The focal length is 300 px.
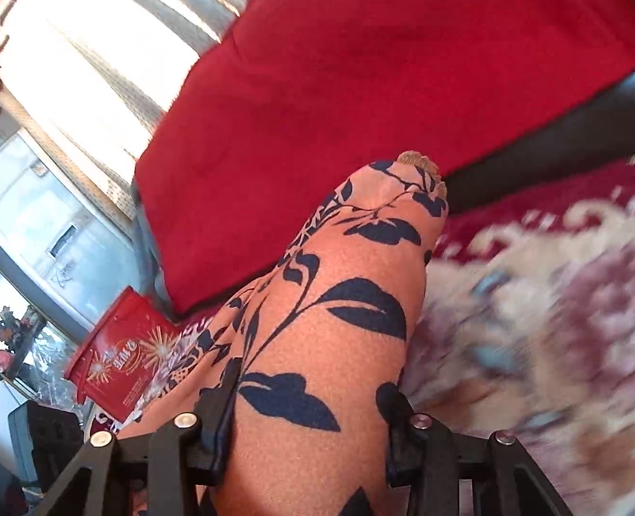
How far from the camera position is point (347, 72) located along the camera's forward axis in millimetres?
344

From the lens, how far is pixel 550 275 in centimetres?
17.2

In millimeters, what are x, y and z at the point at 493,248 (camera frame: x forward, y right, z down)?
(235, 161, -11)

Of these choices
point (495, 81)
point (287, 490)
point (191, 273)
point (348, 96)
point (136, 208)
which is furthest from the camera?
point (136, 208)

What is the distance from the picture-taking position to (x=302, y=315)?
0.312 feet

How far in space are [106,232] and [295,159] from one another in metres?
1.23

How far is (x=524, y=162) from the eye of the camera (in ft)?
0.81

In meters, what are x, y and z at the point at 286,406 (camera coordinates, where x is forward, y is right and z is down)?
(0.073, -0.008, 0.040)

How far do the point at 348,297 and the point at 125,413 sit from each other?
70.0 centimetres

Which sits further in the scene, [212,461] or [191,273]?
[191,273]

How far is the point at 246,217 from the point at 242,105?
0.676 ft

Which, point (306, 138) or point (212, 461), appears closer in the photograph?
point (212, 461)

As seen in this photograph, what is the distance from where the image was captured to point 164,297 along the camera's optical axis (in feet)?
2.55

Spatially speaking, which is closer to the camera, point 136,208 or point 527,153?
point 527,153

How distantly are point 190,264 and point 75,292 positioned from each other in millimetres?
899

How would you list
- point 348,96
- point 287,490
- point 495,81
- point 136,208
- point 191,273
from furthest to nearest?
point 136,208 > point 191,273 > point 348,96 > point 495,81 > point 287,490

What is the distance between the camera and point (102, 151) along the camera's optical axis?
0.93 m

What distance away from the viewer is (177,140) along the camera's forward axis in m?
0.60

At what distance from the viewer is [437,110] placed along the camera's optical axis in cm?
29.2

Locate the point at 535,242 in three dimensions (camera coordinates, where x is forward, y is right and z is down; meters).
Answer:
(0.205, 0.190, -0.018)

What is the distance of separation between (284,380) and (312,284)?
37mm

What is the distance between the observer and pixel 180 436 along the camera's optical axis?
0.210 feet

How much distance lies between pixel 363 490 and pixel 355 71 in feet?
1.38
